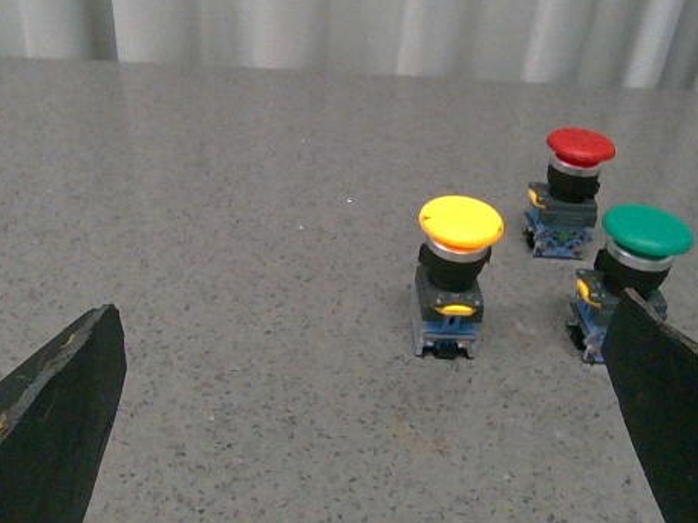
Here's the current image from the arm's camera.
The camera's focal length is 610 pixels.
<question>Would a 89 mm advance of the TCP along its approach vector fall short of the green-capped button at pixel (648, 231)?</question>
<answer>Yes.</answer>
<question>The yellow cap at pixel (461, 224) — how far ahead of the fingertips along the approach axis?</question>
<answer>157 mm.</answer>
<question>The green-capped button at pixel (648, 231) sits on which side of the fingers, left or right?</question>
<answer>Right.</answer>
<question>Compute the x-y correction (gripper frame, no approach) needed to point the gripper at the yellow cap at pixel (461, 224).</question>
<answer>Right: 65 mm, down: 83 mm.</answer>
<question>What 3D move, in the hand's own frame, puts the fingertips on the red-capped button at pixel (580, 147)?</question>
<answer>Right: 154 mm, down: 84 mm, forward: 239 mm.</answer>
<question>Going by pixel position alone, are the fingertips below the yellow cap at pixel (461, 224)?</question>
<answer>Yes.</answer>
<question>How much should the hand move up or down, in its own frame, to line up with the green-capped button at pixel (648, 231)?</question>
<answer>Down: 85 mm.</answer>
